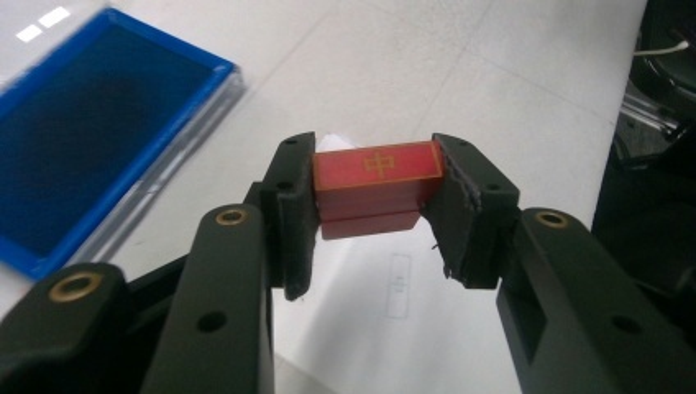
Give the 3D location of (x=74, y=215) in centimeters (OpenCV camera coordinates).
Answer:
(-11.5, 0.8, 15.0)

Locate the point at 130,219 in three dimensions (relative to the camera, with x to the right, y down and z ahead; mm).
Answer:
(-100, 11, 164)

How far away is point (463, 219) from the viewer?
8.7 cm

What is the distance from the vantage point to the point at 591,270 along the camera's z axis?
6.3 centimetres

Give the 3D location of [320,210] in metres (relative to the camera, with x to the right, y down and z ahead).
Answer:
(-0.007, 0.004, 0.104)

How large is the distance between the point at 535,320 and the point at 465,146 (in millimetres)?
49

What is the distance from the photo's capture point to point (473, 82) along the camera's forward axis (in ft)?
0.740

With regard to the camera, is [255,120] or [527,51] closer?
[255,120]

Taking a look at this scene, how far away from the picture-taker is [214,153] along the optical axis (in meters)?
0.185

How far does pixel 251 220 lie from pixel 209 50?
0.587 feet

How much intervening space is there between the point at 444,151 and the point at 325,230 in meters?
0.045

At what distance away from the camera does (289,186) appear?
0.278ft

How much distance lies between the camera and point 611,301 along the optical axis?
5.7 cm

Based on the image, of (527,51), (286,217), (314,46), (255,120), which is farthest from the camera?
(527,51)

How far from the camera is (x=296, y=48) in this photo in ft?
0.729

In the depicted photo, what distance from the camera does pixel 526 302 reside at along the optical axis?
3.02 inches

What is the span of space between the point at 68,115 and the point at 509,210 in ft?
0.650

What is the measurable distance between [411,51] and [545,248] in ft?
0.637

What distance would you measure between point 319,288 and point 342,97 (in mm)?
111

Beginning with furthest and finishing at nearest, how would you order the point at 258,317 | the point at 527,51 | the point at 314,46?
the point at 527,51, the point at 314,46, the point at 258,317

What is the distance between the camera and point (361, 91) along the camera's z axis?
0.212m

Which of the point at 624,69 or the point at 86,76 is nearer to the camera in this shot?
the point at 86,76

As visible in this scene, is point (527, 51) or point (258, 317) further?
point (527, 51)
